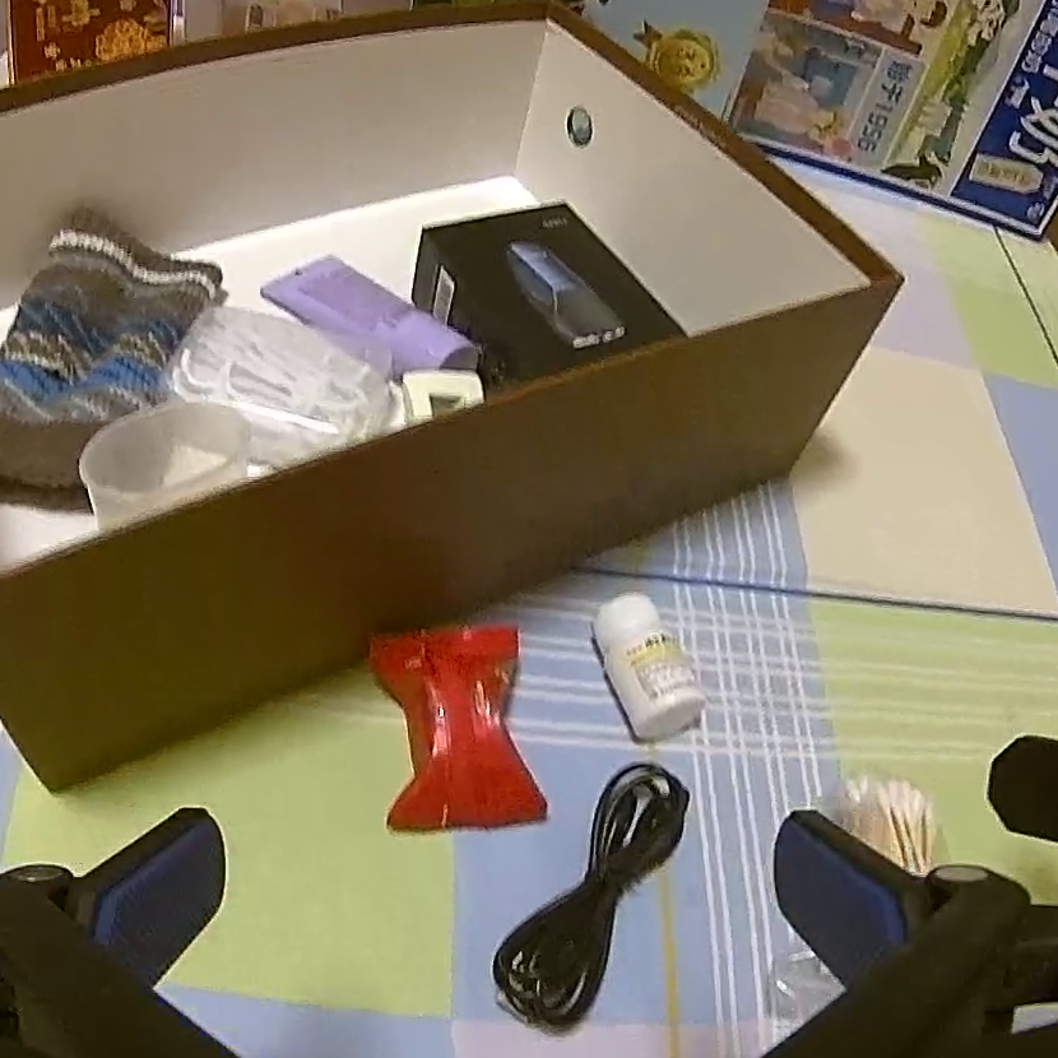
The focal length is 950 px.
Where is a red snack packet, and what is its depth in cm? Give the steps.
Position in the image: (450, 676)
Edges: (446, 630), (468, 826)
Size in the image = sqrt((468 - 446)^2 + (826 - 630)^2) = 197 px
Real size ≈ 6.6 cm
Depth = focal length * real size / size in the image = 950 * 6.6 / 197 = 31.8 cm
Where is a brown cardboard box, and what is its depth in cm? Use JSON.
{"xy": [267, 153], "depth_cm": 41.0}
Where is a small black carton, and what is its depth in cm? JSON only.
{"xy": [528, 284], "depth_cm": 39.2}
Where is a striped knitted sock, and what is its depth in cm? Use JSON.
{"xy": [103, 320], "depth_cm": 37.2}
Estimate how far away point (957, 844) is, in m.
0.330
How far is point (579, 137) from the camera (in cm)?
45.0
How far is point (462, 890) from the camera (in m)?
0.293
